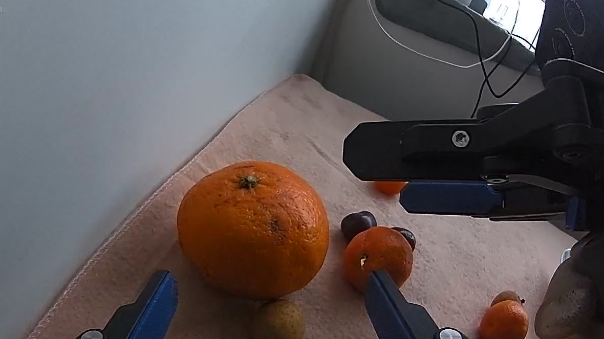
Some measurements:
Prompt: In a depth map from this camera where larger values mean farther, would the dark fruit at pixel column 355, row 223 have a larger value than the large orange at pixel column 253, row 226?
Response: Yes

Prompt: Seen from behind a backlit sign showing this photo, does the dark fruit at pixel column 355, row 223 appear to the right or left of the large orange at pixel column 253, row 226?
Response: Left

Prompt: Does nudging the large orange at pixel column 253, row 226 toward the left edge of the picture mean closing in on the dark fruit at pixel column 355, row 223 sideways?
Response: No

